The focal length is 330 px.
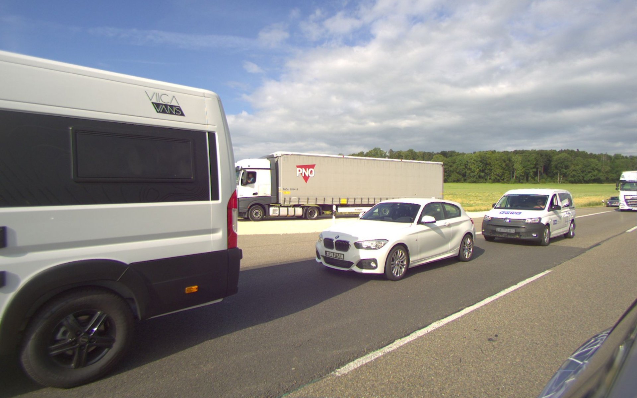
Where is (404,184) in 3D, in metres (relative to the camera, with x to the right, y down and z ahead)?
(6.60, -0.72, 24.08)

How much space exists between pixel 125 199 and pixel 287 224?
1452 centimetres

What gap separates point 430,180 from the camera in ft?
82.6

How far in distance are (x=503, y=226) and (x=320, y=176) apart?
1237 centimetres

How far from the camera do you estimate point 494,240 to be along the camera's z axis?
35.9ft

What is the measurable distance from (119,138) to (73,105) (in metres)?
0.38

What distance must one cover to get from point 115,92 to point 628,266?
9585mm

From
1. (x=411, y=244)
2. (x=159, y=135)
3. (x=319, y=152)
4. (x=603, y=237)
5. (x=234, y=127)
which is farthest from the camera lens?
(x=319, y=152)

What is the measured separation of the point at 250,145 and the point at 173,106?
0.81 meters

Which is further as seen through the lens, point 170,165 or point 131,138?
point 170,165

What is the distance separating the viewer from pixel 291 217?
2260cm

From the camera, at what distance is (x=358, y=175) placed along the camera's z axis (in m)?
22.4

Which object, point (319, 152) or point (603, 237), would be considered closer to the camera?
point (603, 237)

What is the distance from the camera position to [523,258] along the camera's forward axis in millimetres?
7710

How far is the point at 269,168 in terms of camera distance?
64.8 ft

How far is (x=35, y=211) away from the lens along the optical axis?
2.37 m

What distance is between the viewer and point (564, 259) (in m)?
7.60

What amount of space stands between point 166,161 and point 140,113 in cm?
45

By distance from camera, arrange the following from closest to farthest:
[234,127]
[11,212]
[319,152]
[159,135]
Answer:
[11,212]
[159,135]
[234,127]
[319,152]

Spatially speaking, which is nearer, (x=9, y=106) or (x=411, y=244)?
(x=9, y=106)

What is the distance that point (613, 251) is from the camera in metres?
8.79

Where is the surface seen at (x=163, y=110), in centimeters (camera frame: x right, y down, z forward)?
(-138, -74, 301)

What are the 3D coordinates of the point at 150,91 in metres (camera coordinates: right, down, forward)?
(-1.47, -0.90, 2.96)
